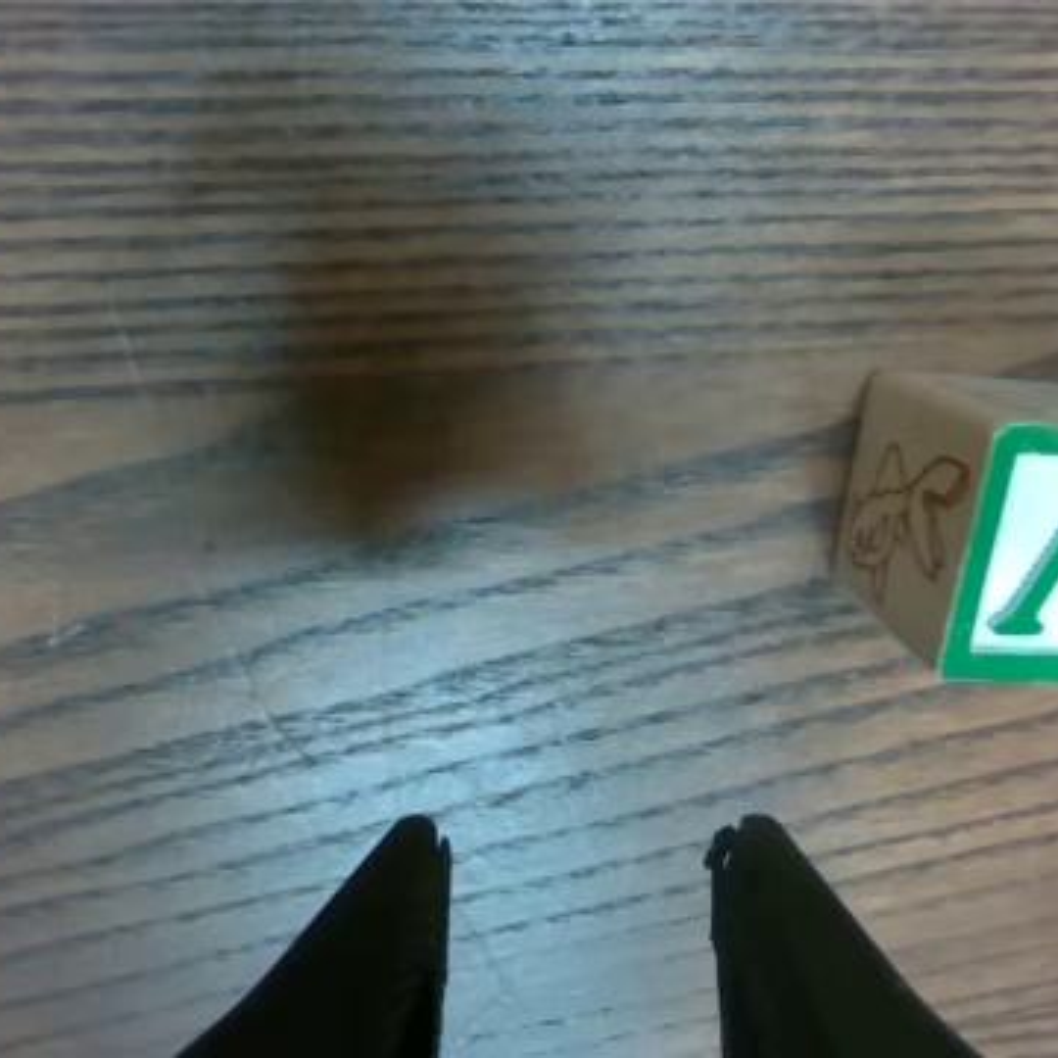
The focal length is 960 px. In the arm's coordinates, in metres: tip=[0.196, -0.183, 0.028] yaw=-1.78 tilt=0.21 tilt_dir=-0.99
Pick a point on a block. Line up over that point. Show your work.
Block: pixel (1035, 501)
Where the gripper would land: (525, 688)
Gap right in the image ≈ 0.051 m
Gap up in the image ≈ 0.034 m
Image right, in the arm's axes = (cos(yaw), sin(yaw)) = (cos(-1.78), sin(-1.78)) = (-0.208, -0.978)
Image up, in the arm's axes = (-sin(yaw), cos(yaw)) = (0.978, -0.208)
Move = gap right × image right + gap up × image up = 0.051 × (-0.208, -0.978) + 0.034 × (0.978, -0.208) = (0.023, -0.057) m
New position = tip + move = (0.196, -0.183) + (0.023, -0.057) = (0.219, -0.240) m
Length of the move = √(0.023² + (-0.057)²) = 0.061 m
Lined up before the move (within 0.02 m)? 0.061 ≥ 0.02, so no
